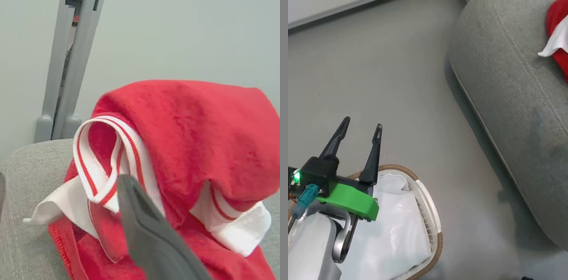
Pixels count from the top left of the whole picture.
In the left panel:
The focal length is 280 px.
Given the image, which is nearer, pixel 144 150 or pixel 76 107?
pixel 144 150

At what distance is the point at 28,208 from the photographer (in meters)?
0.263

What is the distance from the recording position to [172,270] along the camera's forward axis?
0.072m

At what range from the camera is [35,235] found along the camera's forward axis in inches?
9.46

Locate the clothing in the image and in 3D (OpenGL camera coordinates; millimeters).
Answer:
[200, 142], at (33, -2, -181)

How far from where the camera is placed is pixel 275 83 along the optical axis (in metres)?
0.866

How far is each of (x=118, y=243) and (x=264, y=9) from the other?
0.691 metres

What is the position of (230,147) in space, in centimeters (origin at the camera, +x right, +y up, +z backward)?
(4.8, -0.5, -17.9)

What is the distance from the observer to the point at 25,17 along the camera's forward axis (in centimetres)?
48.5

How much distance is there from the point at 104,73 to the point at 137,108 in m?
0.459

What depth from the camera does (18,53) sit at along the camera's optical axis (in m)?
0.512

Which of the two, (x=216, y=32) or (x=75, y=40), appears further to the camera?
(x=216, y=32)

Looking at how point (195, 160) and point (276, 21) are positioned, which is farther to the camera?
point (276, 21)

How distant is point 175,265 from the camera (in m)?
0.074

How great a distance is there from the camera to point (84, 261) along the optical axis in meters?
0.181

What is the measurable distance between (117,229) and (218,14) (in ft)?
1.993

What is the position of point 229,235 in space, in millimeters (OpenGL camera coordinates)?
(58, -64, -211)

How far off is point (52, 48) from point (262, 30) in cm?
47.5
